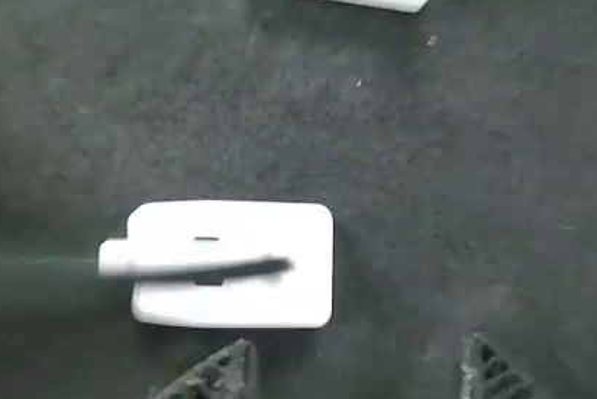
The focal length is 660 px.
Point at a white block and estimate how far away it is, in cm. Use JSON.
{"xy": [255, 303], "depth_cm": 16.5}
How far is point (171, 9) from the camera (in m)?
0.178
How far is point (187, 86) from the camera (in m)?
0.178
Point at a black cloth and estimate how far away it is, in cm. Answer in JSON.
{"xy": [557, 129], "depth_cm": 19.1}
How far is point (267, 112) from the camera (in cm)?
18.1
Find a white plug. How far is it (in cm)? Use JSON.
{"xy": [232, 266], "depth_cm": 16.4}
